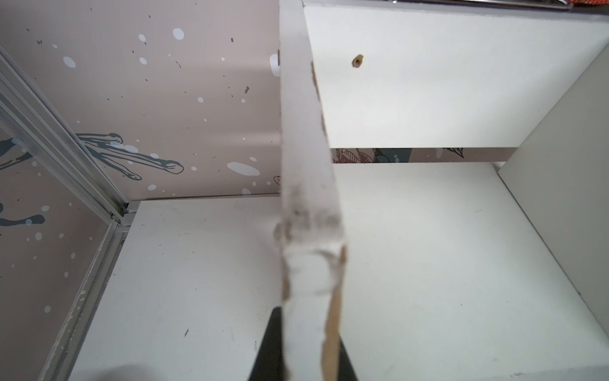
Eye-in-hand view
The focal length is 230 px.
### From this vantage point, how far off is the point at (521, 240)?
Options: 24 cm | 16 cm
16 cm

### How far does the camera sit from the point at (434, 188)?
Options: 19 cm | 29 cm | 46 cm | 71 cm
19 cm

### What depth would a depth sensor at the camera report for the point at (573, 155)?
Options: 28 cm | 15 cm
15 cm

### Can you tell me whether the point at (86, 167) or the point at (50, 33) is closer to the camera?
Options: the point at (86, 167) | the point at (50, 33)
the point at (50, 33)

